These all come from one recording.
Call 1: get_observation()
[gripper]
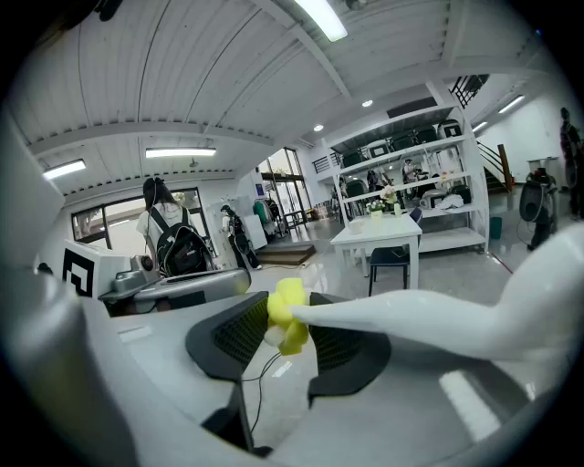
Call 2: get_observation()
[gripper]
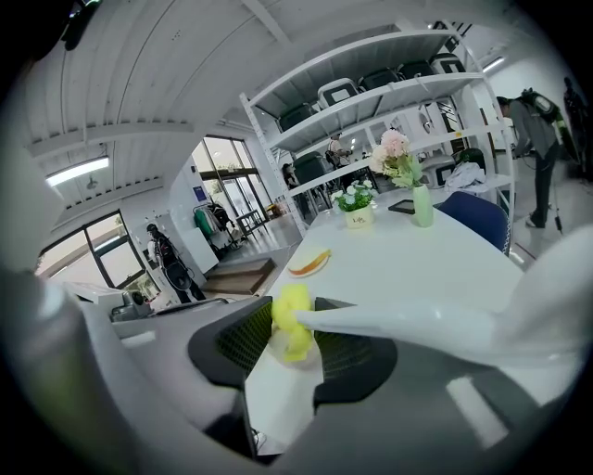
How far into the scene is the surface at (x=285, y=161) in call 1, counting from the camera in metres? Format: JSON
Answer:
{"result_m": 6.03}
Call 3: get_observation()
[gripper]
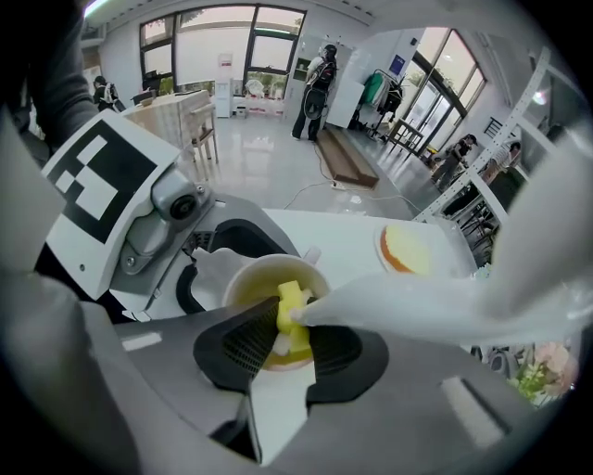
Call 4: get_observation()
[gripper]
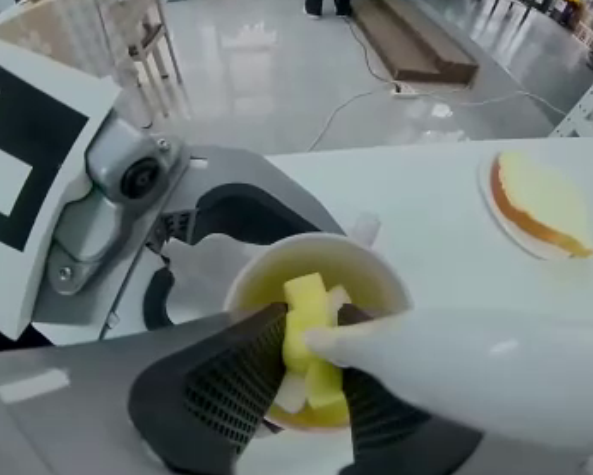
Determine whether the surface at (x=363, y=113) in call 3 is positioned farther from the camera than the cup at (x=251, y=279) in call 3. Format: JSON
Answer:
{"result": true}
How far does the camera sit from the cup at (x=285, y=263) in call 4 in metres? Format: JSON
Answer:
{"result_m": 0.13}
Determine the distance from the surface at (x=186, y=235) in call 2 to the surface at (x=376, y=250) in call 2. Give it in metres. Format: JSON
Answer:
{"result_m": 3.54}
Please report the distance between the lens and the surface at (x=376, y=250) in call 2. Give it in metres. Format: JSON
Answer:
{"result_m": 0.36}
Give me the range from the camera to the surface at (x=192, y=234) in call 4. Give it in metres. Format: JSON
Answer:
{"result_m": 0.14}
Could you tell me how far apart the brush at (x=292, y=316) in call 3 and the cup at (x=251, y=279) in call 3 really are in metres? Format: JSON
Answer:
{"result_m": 0.04}
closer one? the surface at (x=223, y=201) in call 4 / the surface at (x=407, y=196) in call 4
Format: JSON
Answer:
{"result": "surface at (x=223, y=201) in call 4"}
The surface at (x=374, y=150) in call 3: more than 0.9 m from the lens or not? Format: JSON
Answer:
{"result": true}
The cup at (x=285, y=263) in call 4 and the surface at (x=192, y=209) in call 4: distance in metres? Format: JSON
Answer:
{"result_m": 0.05}
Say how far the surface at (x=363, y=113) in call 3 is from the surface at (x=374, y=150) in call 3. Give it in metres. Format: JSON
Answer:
{"result_m": 1.14}
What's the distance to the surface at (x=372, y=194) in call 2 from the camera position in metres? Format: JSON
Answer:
{"result_m": 0.49}
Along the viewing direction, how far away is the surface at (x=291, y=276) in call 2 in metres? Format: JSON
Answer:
{"result_m": 0.43}
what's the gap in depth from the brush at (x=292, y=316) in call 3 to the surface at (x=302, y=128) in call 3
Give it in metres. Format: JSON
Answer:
{"result_m": 2.00}
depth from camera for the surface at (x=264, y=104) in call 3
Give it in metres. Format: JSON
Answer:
{"result_m": 2.27}
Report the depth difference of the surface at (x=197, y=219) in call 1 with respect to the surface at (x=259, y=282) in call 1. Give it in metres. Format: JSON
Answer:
{"result_m": 1.10}
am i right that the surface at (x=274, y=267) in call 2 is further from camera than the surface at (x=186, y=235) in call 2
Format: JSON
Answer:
{"result": false}
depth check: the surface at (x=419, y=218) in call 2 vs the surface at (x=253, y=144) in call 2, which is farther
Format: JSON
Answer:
{"result": "surface at (x=253, y=144) in call 2"}
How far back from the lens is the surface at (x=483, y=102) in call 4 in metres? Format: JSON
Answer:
{"result_m": 1.39}
